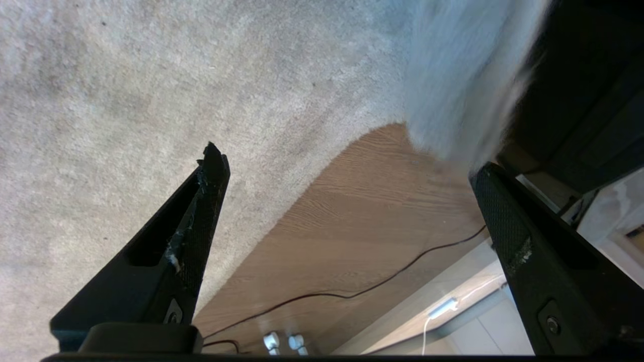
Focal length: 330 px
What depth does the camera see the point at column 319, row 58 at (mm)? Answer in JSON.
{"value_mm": 336}

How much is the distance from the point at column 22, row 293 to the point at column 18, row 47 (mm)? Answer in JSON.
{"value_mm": 339}

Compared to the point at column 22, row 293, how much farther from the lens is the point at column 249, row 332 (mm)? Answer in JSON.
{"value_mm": 455}

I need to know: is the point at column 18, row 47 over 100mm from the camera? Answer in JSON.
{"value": true}

